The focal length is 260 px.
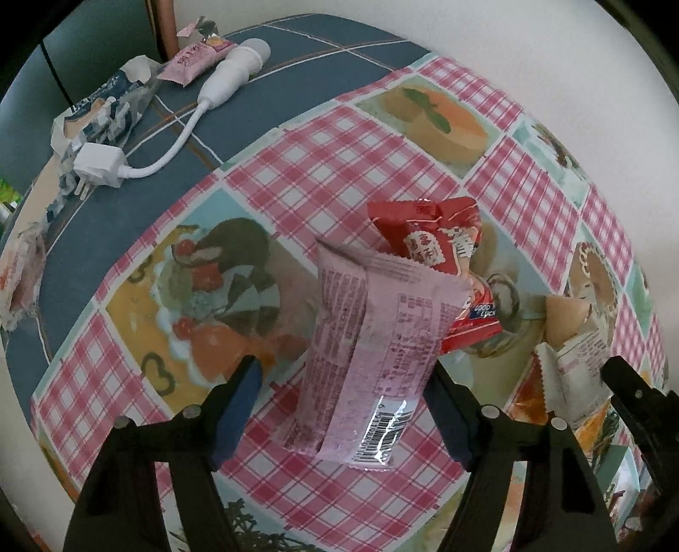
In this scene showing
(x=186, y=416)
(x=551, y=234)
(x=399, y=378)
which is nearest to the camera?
(x=186, y=416)

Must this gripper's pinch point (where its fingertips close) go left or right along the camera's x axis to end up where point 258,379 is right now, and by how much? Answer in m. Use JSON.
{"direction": "left", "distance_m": 0.034}

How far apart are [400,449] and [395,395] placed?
6.4 centimetres

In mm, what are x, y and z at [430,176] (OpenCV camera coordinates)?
(69, -86, 173)

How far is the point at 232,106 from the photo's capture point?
0.573 ft

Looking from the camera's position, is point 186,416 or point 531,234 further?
point 531,234

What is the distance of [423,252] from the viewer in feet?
0.355

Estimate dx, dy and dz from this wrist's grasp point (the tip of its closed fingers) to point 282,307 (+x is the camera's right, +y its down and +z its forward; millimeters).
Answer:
(-30, -27, 7)

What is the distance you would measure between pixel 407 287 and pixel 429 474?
0.119 meters

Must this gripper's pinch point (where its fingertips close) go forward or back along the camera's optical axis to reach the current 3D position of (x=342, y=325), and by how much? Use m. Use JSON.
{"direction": "back", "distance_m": 0.046}

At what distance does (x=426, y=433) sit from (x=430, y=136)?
8.81 inches

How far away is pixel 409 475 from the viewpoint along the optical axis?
4.71 inches

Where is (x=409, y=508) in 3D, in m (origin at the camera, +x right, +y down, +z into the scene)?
(0.043, 0.131, 0.113)

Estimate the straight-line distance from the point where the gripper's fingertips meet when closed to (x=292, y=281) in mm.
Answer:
49

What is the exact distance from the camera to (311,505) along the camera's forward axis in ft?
0.360

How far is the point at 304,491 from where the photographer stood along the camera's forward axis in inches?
4.41

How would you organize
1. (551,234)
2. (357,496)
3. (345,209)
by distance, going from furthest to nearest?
(551,234) > (345,209) > (357,496)

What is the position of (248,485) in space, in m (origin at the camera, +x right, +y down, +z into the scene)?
(-0.050, 0.108, 0.109)

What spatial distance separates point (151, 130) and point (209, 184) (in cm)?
11.7

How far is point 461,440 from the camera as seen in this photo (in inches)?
2.54

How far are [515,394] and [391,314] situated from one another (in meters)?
0.134

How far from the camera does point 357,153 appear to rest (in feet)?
0.559

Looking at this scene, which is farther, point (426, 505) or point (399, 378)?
point (426, 505)

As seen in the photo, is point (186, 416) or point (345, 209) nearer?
point (186, 416)

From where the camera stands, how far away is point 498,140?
0.640ft

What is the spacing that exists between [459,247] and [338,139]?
12.6cm

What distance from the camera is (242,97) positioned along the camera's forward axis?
179mm
